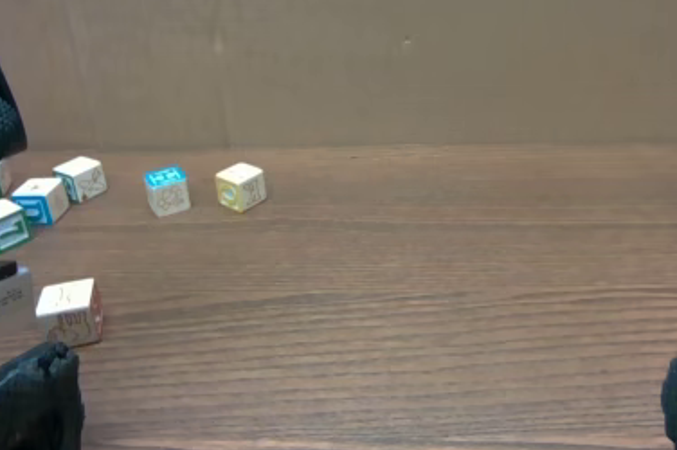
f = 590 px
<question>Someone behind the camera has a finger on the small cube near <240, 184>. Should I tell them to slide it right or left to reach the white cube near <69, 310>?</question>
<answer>left</answer>
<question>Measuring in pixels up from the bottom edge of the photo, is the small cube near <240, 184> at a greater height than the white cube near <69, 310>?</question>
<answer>yes</answer>
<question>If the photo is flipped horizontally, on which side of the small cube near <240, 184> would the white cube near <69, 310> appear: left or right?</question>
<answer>right</answer>
